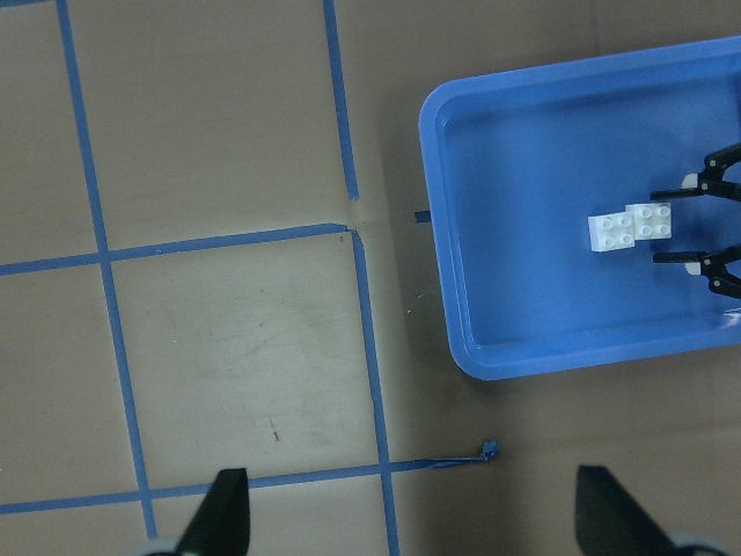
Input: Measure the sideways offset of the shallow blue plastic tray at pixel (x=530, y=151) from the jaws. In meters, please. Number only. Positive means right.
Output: +0.132
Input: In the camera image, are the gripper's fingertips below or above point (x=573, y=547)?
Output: above
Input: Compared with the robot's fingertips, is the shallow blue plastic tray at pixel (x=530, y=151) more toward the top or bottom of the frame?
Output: top
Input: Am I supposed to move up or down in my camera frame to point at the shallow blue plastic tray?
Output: up
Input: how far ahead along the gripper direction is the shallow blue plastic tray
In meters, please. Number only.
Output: 0.347
